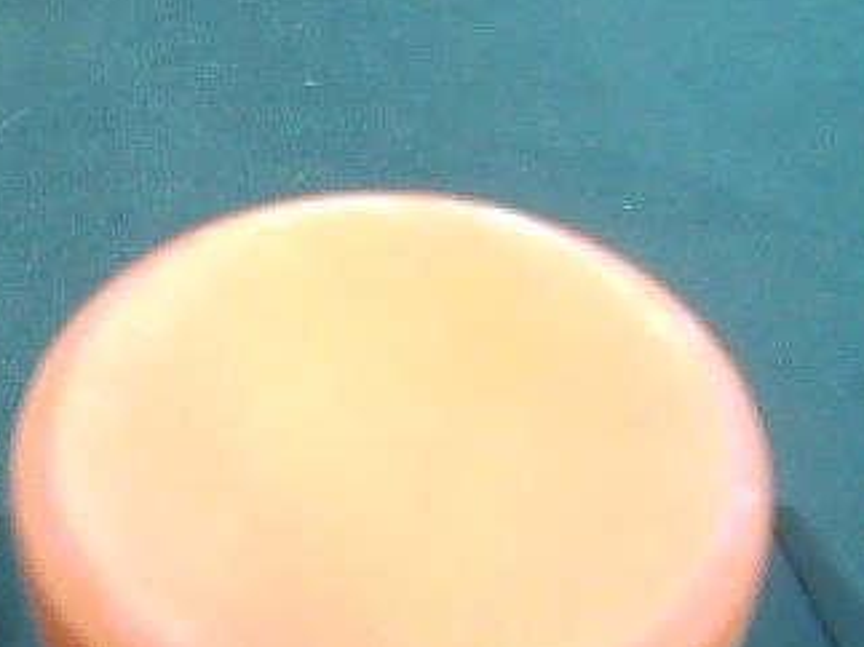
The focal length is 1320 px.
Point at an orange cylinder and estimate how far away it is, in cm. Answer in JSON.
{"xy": [391, 477], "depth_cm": 8.4}
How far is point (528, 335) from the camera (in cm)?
9.4
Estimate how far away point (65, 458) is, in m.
0.083
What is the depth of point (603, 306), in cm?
9.5
